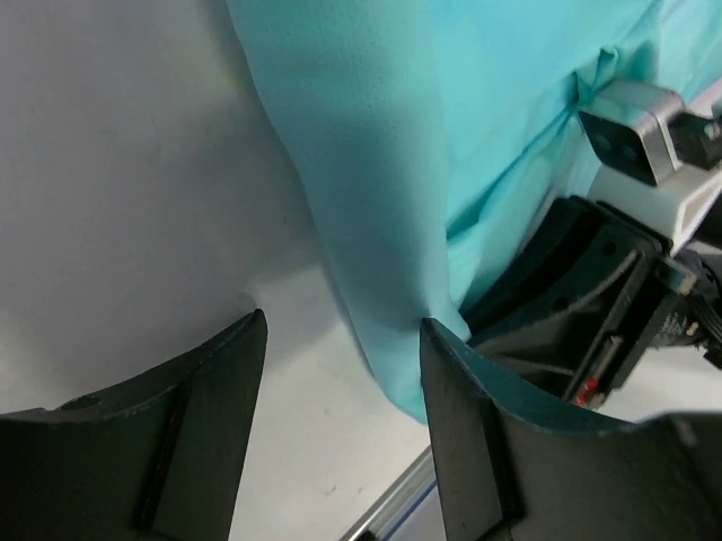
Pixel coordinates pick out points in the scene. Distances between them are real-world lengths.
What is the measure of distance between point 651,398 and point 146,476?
0.707 metres

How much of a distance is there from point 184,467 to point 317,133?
83 millimetres

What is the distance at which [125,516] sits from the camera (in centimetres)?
6.8

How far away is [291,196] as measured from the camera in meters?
0.138

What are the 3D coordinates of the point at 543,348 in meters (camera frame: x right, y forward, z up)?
(0.091, 0.217, -0.037)

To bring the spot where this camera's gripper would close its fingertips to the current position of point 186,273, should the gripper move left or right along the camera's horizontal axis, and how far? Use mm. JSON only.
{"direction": "left", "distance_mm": 43}

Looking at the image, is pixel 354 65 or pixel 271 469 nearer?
pixel 354 65

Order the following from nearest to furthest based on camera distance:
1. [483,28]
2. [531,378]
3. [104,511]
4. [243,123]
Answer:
1. [104,511]
2. [243,123]
3. [483,28]
4. [531,378]

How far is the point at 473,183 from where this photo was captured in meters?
0.196

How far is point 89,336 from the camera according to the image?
0.378 feet

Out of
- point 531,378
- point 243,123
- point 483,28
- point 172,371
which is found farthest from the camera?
point 531,378

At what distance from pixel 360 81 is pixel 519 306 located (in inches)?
6.41

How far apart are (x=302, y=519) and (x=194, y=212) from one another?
0.221 meters

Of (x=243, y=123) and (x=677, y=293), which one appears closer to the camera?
(x=243, y=123)

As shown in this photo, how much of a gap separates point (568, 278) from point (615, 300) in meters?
0.022

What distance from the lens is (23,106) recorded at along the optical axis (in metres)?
0.083

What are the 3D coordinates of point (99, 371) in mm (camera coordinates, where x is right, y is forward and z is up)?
(-73, 122, -27)

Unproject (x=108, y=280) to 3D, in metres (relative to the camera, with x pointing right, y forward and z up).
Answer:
(-0.064, 0.111, -0.002)

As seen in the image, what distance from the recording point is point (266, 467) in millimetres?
208

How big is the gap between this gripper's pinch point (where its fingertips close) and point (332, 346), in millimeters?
48

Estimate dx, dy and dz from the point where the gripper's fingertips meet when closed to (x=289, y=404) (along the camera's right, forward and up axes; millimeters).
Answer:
(-25, 45, -40)

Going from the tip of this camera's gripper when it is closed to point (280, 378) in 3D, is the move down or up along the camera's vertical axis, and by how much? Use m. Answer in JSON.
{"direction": "down", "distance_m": 0.025}

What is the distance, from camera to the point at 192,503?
0.088m

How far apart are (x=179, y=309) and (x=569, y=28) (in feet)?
0.597

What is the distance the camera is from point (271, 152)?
125 mm

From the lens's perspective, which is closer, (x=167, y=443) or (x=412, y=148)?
(x=167, y=443)

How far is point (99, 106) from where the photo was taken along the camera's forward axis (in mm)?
91
